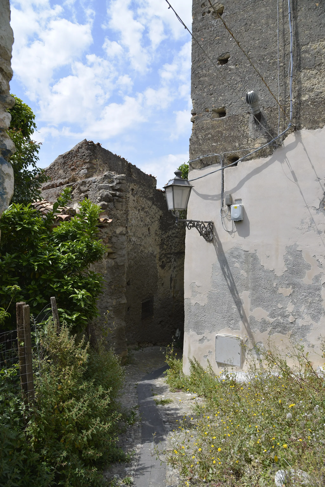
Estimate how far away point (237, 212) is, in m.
5.35
